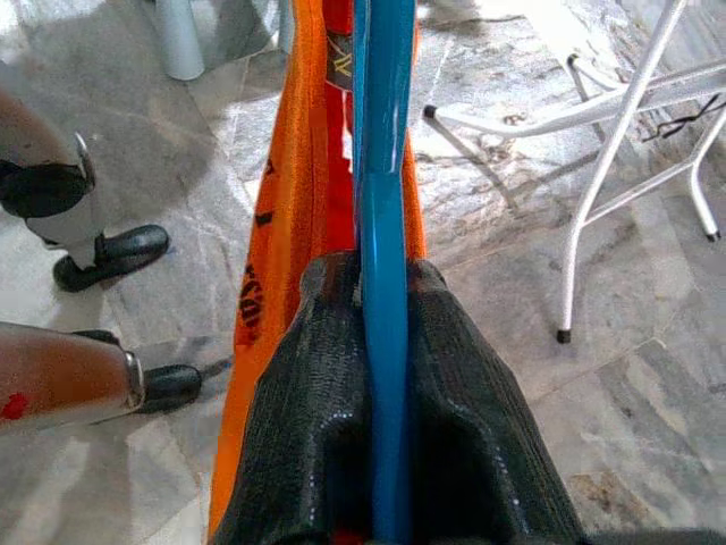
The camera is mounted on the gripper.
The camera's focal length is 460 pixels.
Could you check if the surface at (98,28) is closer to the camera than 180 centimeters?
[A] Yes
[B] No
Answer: A
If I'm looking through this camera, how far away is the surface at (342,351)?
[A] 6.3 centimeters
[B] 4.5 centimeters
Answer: A
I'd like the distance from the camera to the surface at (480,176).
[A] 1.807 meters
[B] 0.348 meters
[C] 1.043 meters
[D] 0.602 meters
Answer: C
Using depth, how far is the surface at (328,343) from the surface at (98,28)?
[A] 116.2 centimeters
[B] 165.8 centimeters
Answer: A
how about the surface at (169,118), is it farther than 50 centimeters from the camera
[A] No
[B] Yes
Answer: B
